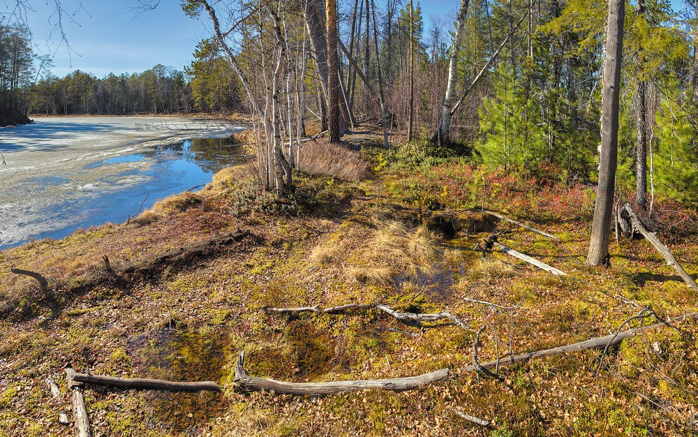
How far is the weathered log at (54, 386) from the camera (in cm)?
390.2
